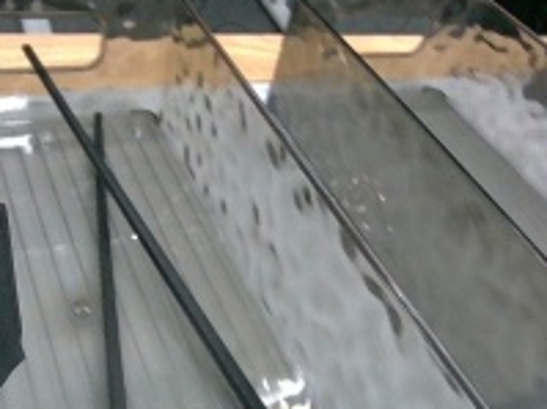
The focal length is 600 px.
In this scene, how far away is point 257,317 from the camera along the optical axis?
25.7cm

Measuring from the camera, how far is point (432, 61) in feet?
1.416

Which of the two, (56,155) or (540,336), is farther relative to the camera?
(56,155)

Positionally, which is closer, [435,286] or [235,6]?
[435,286]

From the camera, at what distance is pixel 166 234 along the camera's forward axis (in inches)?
10.93

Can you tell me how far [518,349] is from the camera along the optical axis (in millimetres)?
234

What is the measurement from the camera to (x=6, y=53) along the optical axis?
297 mm

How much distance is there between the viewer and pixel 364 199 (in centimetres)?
30.7

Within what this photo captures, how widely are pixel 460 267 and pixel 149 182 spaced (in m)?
0.153

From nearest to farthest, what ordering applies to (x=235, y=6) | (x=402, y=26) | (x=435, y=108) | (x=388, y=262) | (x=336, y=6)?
1. (x=388, y=262)
2. (x=336, y=6)
3. (x=402, y=26)
4. (x=435, y=108)
5. (x=235, y=6)

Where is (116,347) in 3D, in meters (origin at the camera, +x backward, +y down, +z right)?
(-0.227, 0.055, -0.060)

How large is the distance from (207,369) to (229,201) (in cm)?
7.9

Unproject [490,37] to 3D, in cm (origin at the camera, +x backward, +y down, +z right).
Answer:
(-40.6, -11.3, 14.6)

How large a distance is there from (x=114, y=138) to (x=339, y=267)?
16.3cm

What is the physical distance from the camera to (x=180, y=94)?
30.8 cm

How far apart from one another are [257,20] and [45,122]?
1.598 meters

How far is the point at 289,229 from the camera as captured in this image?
0.235m

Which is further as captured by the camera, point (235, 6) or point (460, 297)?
point (235, 6)

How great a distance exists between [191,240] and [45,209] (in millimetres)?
68

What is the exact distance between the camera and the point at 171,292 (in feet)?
0.801

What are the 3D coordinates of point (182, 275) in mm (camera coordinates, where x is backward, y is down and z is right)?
(-263, 32, -40)

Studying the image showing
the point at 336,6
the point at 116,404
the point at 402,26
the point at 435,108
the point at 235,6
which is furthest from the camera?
the point at 235,6

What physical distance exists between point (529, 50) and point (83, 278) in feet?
0.996
